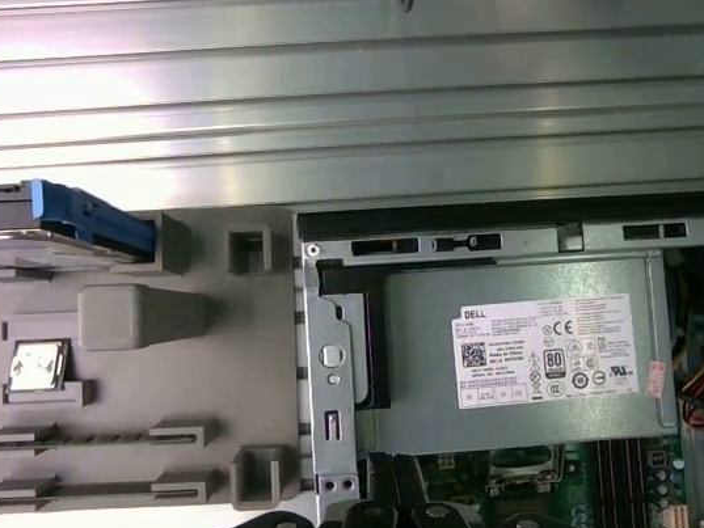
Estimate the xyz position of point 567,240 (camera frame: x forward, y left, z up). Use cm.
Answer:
(21.0, -8.8, 1.0)

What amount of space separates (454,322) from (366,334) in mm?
39

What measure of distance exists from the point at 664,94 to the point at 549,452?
11.04 inches

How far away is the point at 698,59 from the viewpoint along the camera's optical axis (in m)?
0.39

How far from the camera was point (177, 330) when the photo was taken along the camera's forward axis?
302mm

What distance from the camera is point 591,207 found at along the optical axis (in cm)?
21.1

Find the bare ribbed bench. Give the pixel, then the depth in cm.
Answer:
(361,88), 38.8 cm

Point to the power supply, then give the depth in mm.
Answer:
[517,351], 215 mm

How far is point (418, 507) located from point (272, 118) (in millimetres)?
323

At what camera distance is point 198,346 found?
36.3 centimetres

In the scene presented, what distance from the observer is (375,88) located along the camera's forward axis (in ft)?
1.27

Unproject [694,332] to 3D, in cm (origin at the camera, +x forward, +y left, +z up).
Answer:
(34.1, -23.0, -4.6)

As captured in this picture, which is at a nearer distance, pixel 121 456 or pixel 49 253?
pixel 49 253

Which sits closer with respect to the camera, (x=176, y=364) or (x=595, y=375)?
(x=595, y=375)

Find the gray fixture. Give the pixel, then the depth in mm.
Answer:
(110,392), 359 mm

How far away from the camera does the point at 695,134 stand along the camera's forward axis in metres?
0.39

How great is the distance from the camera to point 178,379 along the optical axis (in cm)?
36.1

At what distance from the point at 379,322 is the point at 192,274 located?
0.20m

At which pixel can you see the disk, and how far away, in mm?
(37, 214), 211 mm

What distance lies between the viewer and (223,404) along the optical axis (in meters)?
0.36

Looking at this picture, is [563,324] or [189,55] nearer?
[563,324]
